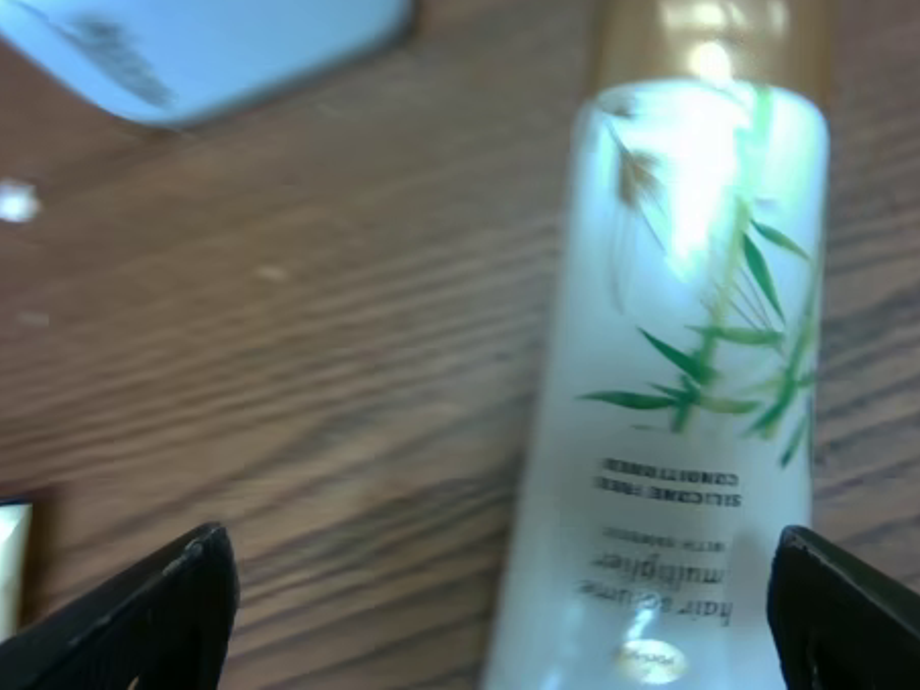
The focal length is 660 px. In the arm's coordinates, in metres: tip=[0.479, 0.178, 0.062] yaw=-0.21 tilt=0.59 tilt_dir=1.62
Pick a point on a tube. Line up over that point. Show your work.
Tube: pixel (670, 463)
Going straight down, the gripper lands at: (525, 529)
Error right in the picture: about 0.026 m
Error up in the picture: about 0.014 m
Picture right, in the arm's axes = (cos(yaw), sin(yaw)) = (cos(-0.21), sin(-0.21)) = (0.978, -0.208)
Picture up, in the arm's axes = (-sin(yaw), cos(yaw)) = (0.208, 0.978)
Move = error right * picture right + error up * picture up = 0.026 * (0.978, -0.208) + 0.014 * (0.208, 0.978) = (0.028, 0.008) m
New position = tip + move = (0.479, 0.178) + (0.028, 0.008) = (0.507, 0.186) m
Distance to move = sqrt(0.028^2 + 0.008^2) = 0.029 m
Lined up already (within 0.02 m)? 0.029 >= 0.02, so no
